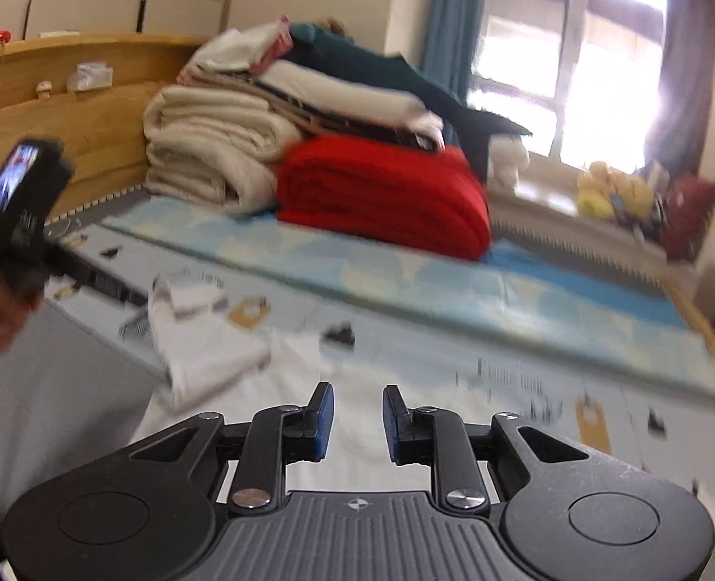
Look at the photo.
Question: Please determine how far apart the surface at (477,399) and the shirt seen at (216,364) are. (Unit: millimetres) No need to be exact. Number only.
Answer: 378

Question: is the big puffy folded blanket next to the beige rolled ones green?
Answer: no, that big puffy blanket is red.

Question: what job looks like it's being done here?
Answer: folding a white garment on a bed

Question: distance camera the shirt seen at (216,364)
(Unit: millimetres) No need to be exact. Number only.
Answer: 454

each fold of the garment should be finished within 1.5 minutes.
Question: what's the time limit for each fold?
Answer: each fold should be done within 1.5 minutes.

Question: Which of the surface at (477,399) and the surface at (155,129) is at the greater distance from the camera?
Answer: surface at (155,129)

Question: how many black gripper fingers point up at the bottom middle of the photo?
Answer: there are two black gripper fingers there.

